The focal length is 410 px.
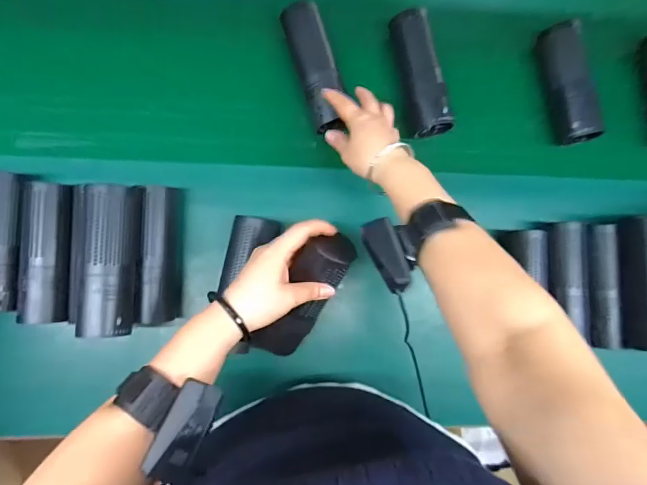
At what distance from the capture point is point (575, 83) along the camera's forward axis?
0.566m

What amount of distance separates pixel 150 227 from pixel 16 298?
6.65 inches

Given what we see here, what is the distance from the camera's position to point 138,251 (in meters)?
0.481

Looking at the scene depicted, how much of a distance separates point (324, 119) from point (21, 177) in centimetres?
37.8

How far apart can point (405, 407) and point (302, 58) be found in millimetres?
457

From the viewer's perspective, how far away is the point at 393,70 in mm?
604

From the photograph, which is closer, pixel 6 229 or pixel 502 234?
pixel 6 229

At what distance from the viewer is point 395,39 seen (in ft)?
1.912

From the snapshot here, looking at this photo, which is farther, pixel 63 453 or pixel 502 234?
pixel 502 234

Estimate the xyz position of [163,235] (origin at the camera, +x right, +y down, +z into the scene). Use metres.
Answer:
(-0.194, -0.009, 0.505)

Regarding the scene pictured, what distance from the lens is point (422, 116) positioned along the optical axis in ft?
1.804

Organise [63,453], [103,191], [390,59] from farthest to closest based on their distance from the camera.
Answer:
[390,59], [103,191], [63,453]

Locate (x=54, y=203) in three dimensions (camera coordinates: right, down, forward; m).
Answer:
(-0.317, -0.045, 0.489)

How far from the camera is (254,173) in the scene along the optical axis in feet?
2.292

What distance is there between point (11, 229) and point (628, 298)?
761mm

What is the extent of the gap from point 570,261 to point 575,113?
206 millimetres

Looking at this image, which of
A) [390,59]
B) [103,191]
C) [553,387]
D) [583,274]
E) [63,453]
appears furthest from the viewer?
[390,59]

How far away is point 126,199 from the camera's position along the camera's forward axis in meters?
0.469

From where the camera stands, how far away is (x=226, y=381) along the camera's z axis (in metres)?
0.538

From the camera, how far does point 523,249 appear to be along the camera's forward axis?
539mm

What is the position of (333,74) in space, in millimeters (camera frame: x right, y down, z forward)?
(12, -219, 542)

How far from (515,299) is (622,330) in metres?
0.343

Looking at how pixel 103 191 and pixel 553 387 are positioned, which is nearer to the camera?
pixel 553 387
